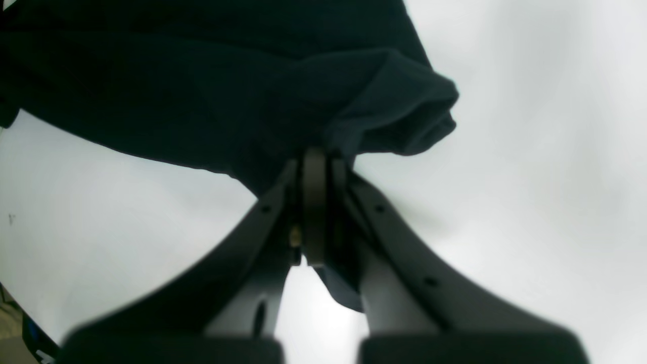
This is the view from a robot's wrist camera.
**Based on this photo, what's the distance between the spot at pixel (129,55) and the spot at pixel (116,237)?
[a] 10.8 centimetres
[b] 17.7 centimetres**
b

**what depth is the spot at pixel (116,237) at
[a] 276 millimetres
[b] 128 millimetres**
a

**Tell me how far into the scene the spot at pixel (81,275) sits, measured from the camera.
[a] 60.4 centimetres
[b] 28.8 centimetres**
b

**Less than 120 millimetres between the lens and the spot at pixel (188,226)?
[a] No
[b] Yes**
a

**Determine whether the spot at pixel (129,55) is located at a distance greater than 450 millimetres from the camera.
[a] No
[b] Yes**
a

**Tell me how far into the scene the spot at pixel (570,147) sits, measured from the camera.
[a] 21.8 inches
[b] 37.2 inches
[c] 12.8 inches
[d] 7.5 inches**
d

